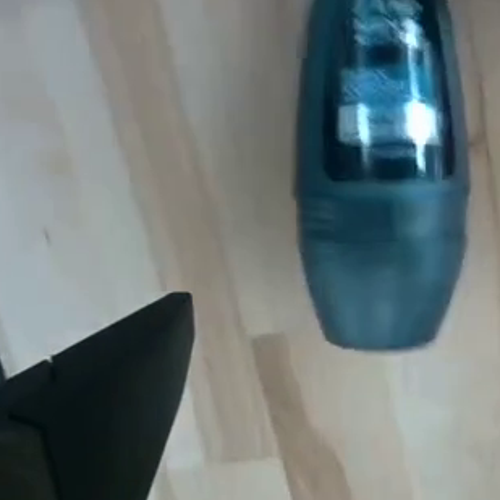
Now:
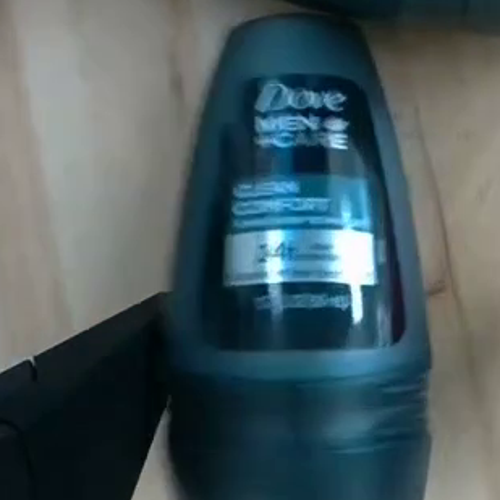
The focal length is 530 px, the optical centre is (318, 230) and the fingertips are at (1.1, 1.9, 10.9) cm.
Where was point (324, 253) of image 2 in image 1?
[400, 118]
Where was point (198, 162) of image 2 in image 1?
[311, 50]
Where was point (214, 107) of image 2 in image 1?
[321, 8]
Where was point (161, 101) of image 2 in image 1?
out of view
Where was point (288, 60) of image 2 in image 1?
out of view
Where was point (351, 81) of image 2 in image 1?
out of view
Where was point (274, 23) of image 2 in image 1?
out of view
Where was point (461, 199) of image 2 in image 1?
[498, 78]
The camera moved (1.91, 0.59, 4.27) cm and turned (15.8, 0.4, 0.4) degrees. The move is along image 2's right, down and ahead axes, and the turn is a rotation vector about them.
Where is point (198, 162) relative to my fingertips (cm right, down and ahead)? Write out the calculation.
Same point in image 1: (311, 50)
Lens distortion: small
Corrected for the turn = (311, 50) rotated by (-15.8, -0.4, -0.4) degrees = (307, 203)
Shift in x = 307 - 198 = 109 px
Pixels from centre = 307 - 318 = -11 px
Depth = (focal length * move right - pixels from centre * move ahead) / shift = (530 * 1.91 - (-11) * 4.27) / 109 = (1012.3 - (-46.97)) / 109 = 1059.27 / 109 = 9.7 cm
Right of the camera = (x - centre x) * depth / focal length = (198 - 318) * 9.7 / 530 = -2.2 cm
Down from the camera = (y - centre y) * depth / focal length = (162 - 230) * 9.7 / 530 = -1.2 cm
From the fingertips = (right, down, depth) - fingertips = (-2.2, -1.2, 9.7) - (1.1, 1.9, 10.9) = (-3.3, -3.1, -1.2) cm
Is that point where the fingertips would close? no
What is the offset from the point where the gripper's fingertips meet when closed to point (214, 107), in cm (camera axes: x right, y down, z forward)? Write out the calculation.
Same point in image 1: (321, 8)
Lens distortion: small
Corrected for the turn = (321, 8) rotated by (-15.8, -0.4, -0.4) degrees = (316, 166)
Shift in x = 316 - 214 = 102 px
Pixels from centre = 316 - 318 = -2 px
Depth = (focal length * move right - pixels from centre * move ahead) / shift = (530 * 1.91 - (-2) * 4.27) / 102 = (1012.3 - (-8.54)) / 102 = 1020.84 / 102 = 10.0 cm
Right of the camera = (x - centre x) * depth / focal length = (214 - 318) * 10.0 / 530 = -2.0 cm
Down from the camera = (y - centre y) * depth / focal length = (107 - 230) * 10.0 / 530 = -2.3 cm
From the fingertips = (right, down, depth) - fingertips = (-2.0, -2.3, 10.0) - (1.1, 1.9, 10.9) = (-3.1, -4.2, -0.9) cm
Is that point where the fingertips would close? no
